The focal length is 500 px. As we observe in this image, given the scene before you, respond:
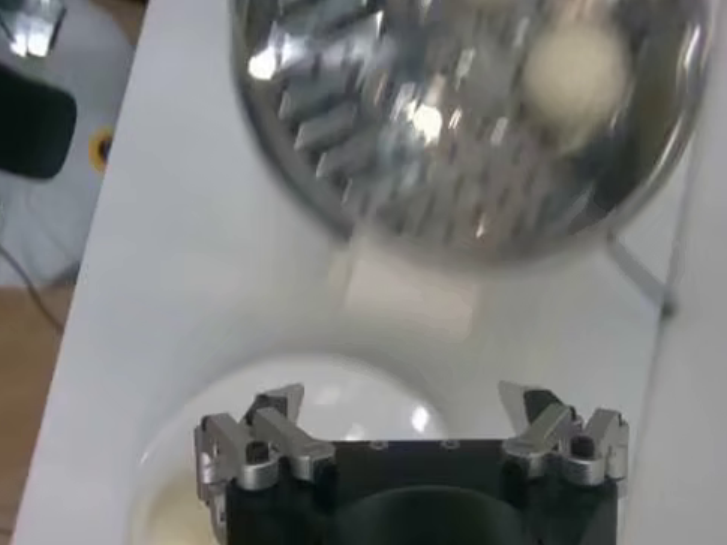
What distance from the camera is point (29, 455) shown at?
1133 mm

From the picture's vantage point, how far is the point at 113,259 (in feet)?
1.46

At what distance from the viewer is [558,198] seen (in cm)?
35.1

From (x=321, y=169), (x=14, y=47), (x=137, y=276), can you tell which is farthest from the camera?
(x=14, y=47)

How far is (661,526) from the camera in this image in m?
0.52

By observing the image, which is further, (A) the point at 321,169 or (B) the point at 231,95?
(B) the point at 231,95

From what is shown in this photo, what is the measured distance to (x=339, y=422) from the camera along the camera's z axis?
465mm

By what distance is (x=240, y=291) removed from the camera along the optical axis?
46.2 cm

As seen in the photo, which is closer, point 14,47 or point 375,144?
point 375,144

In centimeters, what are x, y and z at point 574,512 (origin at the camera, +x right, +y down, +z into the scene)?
(5.8, 6.6, 13.3)

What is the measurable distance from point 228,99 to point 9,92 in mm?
610

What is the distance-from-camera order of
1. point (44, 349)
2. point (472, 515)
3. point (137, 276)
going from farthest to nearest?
point (44, 349) → point (137, 276) → point (472, 515)

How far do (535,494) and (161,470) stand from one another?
388mm

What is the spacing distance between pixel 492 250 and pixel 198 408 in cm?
28.7

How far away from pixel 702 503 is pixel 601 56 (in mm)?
497

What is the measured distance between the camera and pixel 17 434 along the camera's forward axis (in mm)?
1133

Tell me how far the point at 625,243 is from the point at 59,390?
1.871ft

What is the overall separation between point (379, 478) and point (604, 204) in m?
0.25

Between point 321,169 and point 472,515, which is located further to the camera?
point 321,169

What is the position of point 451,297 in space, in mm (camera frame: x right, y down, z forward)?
(89, 25, 494)

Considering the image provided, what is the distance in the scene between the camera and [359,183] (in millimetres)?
332

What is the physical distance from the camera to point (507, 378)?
1.643 ft

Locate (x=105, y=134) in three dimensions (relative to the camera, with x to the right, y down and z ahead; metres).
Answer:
(-0.475, -0.256, 0.933)
